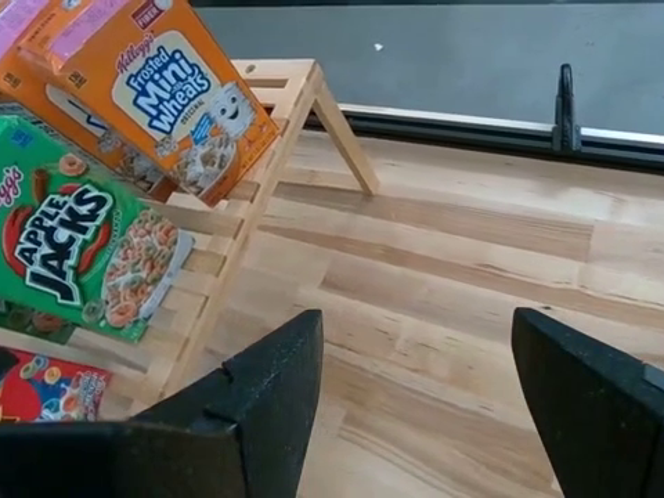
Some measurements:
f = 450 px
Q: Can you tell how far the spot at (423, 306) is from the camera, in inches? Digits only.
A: 15.9
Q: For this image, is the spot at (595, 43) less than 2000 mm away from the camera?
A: Yes.
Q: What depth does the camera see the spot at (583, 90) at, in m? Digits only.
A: 1.396
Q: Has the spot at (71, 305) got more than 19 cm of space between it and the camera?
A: Yes.
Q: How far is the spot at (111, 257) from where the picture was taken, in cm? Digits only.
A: 25.7
